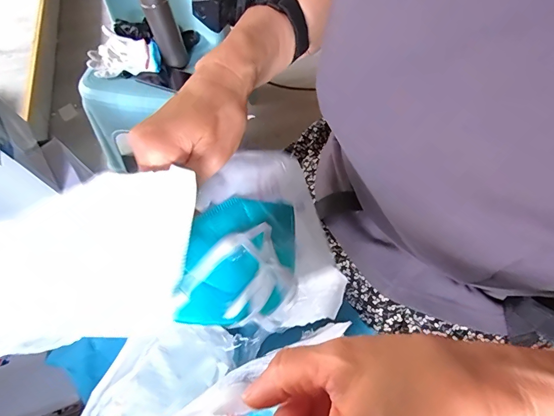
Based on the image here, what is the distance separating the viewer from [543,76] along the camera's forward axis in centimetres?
14.6

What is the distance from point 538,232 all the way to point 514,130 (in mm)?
51

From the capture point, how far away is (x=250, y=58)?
29.6cm

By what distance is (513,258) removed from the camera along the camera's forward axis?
196mm

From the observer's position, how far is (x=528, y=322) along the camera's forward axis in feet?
1.037

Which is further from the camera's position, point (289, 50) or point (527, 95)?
point (289, 50)

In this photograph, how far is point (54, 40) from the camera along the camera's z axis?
1.366 meters

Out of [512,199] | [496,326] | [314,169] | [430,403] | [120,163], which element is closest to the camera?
[430,403]

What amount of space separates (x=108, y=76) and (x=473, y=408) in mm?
979

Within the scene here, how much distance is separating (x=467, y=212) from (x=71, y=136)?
131.4 centimetres

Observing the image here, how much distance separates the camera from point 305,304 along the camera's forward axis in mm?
373

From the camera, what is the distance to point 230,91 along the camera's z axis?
0.920 ft

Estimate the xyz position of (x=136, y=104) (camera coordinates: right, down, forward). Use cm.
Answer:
(-32.5, -24.4, 87.7)

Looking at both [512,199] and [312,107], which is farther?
[312,107]

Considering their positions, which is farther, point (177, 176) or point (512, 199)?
point (177, 176)

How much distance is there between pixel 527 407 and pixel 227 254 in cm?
22.0

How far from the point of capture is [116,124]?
96.1 cm

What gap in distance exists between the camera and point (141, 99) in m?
0.868

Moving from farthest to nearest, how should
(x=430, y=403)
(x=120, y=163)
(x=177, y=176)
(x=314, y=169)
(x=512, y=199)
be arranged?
(x=120, y=163) → (x=314, y=169) → (x=177, y=176) → (x=512, y=199) → (x=430, y=403)

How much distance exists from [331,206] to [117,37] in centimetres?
77.6

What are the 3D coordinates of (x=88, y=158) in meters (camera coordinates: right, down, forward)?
(-0.657, -0.176, 1.331)

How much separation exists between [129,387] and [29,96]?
1096mm

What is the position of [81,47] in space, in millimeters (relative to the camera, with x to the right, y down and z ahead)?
(-760, -628, 1469)
